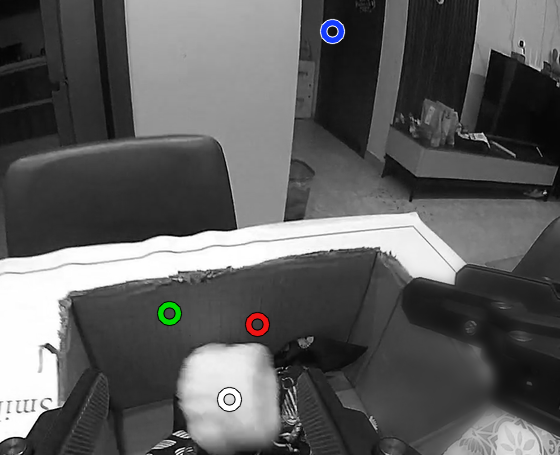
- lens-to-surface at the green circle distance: 238 mm
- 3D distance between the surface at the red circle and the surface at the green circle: 72 mm
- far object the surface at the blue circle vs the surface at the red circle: The surface at the blue circle
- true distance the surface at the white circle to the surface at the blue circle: 3464 mm
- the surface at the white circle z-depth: 209 mm
